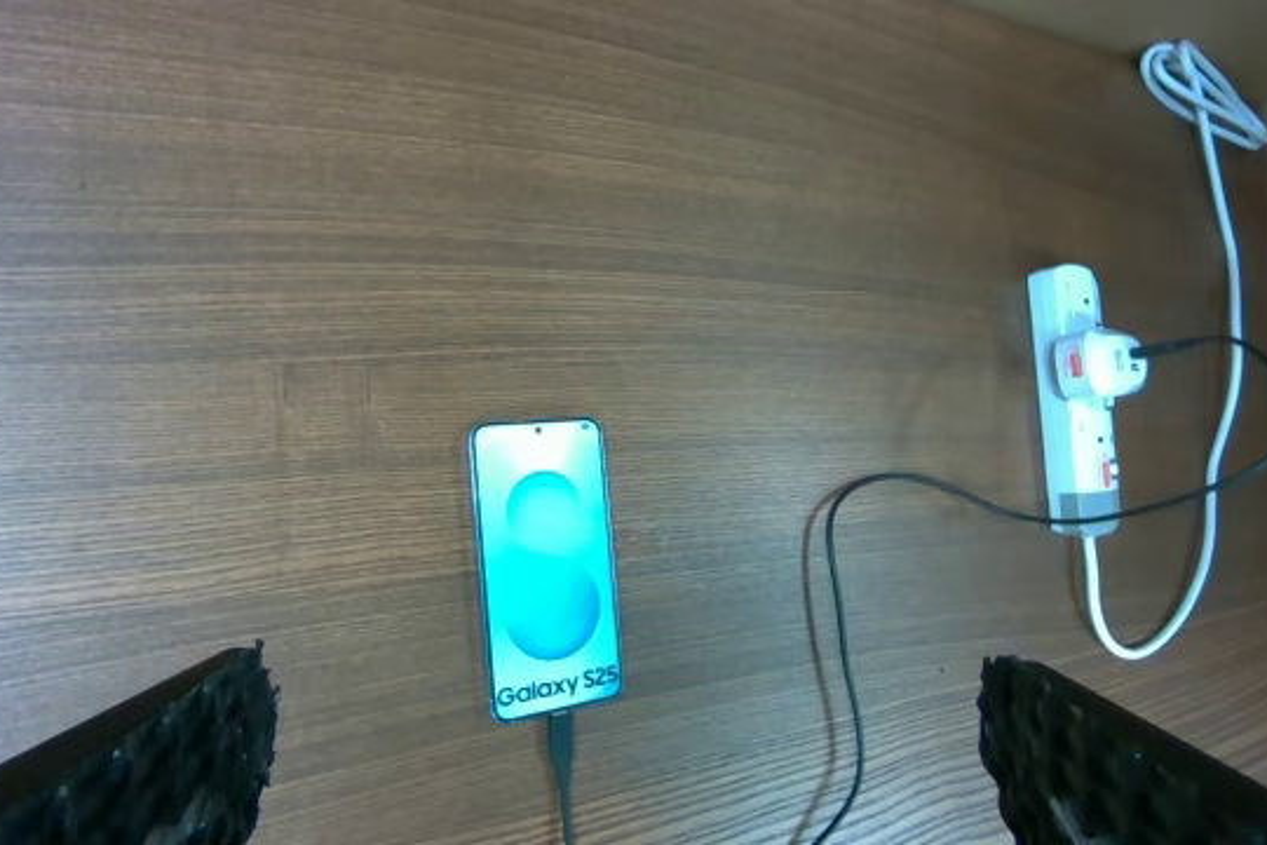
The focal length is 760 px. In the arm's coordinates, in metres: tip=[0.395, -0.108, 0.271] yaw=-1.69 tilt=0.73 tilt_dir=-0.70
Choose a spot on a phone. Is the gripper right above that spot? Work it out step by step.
Phone: pixel (538, 472)
Where the gripper would land: (363, 573)
Gap right in the image ≈ 0.081 m
Gap up in the image ≈ 0.049 m
Image right, in the arm's axes = (cos(yaw), sin(yaw)) = (cos(-1.69), sin(-1.69)) = (-0.119, -0.993)
Image up, in the arm's axes = (-sin(yaw), cos(yaw)) = (0.993, -0.119)
Move = gap right × image right + gap up × image up = 0.081 × (-0.119, -0.993) + 0.049 × (0.993, -0.119) = (0.039, -0.086) m
Target = tip + move = (0.395, -0.108) + (0.039, -0.086) = (0.434, -0.194) m
Distance to move = √(0.039² + (-0.086)²) = 0.094 m
Lined up (within 0.02 m)? 0.094 ≥ 0.02, so no
